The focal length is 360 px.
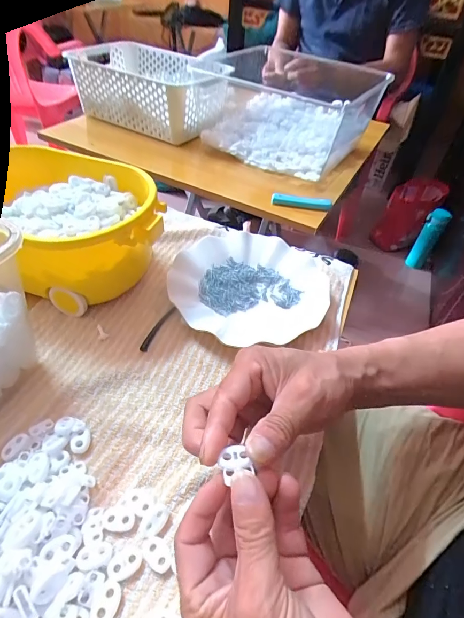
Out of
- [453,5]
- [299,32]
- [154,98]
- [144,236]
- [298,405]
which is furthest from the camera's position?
[453,5]

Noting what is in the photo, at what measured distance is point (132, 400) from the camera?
0.326 metres

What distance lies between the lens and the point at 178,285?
40.4 cm

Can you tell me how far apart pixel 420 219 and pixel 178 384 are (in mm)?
1349

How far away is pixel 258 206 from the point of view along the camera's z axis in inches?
23.39

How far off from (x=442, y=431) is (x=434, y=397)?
10.3cm

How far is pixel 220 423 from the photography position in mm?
227

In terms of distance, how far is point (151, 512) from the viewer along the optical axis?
259 mm

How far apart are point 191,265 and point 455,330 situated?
0.286m

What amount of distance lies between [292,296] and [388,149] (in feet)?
5.434

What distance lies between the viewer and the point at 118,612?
224 mm

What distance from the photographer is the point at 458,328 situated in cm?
32.7

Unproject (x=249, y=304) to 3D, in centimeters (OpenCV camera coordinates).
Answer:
(2.0, -0.6, 41.8)

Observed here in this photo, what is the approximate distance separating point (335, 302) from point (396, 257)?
3.789 feet

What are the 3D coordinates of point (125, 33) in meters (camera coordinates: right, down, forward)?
(-0.625, -1.623, 2.124)

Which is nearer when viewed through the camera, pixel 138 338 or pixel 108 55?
pixel 138 338

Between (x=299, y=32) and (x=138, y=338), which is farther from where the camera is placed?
(x=299, y=32)

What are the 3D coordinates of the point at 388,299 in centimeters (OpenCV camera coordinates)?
(56.7, -3.3, 130.3)

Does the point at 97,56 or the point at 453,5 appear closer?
the point at 97,56

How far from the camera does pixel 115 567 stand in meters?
0.238

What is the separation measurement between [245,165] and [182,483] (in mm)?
582

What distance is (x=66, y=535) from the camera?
0.240 m

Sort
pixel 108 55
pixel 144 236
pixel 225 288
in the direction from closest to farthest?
1. pixel 144 236
2. pixel 225 288
3. pixel 108 55
